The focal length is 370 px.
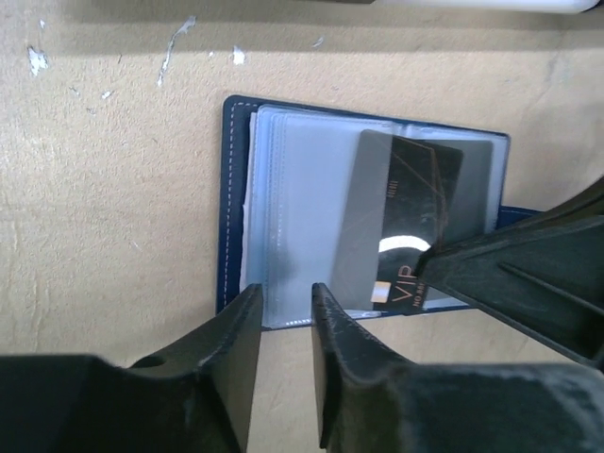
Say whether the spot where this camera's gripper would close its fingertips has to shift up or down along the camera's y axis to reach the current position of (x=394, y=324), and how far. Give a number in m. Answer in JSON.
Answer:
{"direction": "down", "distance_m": 0.028}

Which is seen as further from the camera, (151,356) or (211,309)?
(211,309)

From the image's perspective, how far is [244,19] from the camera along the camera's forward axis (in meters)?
0.149

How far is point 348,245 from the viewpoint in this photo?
0.172 metres

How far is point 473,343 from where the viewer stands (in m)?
0.231

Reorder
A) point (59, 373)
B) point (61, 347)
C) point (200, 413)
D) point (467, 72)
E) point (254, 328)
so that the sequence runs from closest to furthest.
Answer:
point (59, 373) → point (200, 413) → point (254, 328) → point (61, 347) → point (467, 72)

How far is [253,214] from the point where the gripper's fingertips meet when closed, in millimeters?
35

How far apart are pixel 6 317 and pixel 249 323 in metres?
0.099

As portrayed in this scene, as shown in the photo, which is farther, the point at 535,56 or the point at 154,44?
the point at 535,56

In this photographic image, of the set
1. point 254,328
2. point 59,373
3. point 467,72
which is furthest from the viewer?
point 467,72

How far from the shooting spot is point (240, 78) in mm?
153

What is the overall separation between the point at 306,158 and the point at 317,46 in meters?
0.051

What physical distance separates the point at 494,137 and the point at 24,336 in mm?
233

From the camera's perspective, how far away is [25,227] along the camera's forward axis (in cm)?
13.3

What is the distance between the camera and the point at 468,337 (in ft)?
0.750

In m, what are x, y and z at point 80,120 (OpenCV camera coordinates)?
(-0.084, -0.040, 0.134)

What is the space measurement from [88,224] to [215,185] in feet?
0.168

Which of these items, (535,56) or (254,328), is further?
(535,56)

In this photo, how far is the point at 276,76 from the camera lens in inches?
6.23

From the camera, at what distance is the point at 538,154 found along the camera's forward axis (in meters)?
0.224

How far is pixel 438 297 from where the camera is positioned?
198 mm

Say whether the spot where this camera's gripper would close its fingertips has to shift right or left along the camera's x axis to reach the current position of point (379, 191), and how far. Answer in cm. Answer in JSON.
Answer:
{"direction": "right", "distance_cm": 4.3}

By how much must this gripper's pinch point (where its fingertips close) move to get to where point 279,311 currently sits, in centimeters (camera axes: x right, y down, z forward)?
(-0.4, 1.2, 1.8)

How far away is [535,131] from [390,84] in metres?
0.107

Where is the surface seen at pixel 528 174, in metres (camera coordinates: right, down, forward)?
(0.136, -0.034, 0.224)

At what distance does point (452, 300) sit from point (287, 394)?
104 millimetres

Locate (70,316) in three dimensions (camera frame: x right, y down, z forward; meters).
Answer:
(-0.094, 0.034, 0.144)
